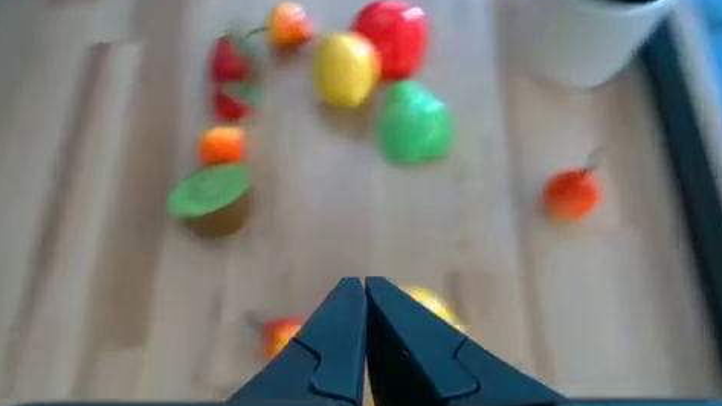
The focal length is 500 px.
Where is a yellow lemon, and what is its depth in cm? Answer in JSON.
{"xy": [345, 61], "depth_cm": 31.7}
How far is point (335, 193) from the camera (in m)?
0.32
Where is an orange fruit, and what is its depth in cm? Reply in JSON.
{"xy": [223, 139], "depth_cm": 31.4}
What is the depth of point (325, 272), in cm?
30.2
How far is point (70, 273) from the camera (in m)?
0.32
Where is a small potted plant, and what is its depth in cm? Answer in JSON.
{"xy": [599, 5], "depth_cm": 27.1}
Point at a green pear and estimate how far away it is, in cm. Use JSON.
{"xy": [415, 133], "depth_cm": 31.5}
